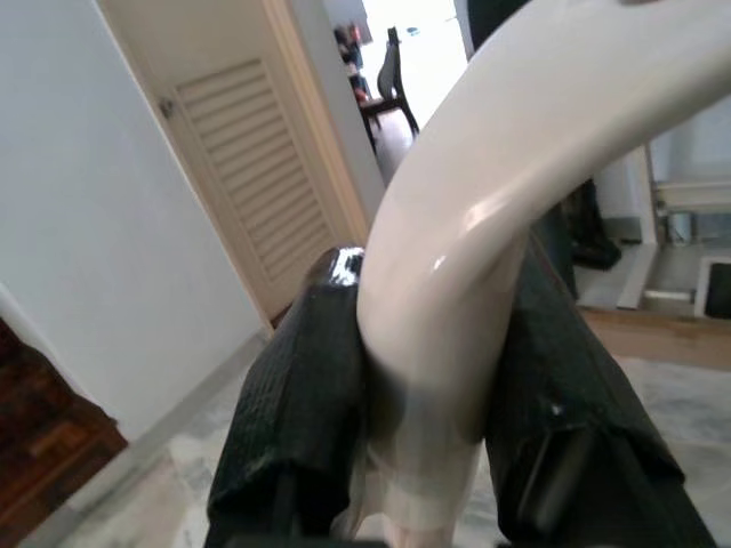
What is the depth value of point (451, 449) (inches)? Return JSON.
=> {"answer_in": 3.0}
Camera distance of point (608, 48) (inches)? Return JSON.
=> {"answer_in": 2.7}
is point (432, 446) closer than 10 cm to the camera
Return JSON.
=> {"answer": true}
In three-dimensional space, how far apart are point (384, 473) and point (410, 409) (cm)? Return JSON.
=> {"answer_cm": 2.1}
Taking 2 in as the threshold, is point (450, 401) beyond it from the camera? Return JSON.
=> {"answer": true}
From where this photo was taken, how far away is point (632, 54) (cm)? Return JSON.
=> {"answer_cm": 6.6}
